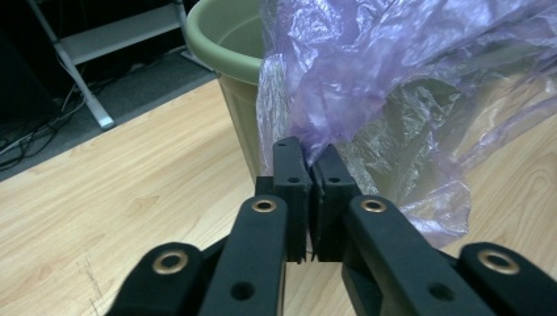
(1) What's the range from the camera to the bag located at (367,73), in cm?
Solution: 10.3 cm
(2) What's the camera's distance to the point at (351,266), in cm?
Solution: 7.5 cm
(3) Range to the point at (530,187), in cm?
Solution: 30.8 cm
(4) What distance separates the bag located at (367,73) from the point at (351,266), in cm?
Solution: 6.7 cm
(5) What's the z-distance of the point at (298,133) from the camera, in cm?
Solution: 10.2 cm
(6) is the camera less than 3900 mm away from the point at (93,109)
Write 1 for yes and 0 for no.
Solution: 1
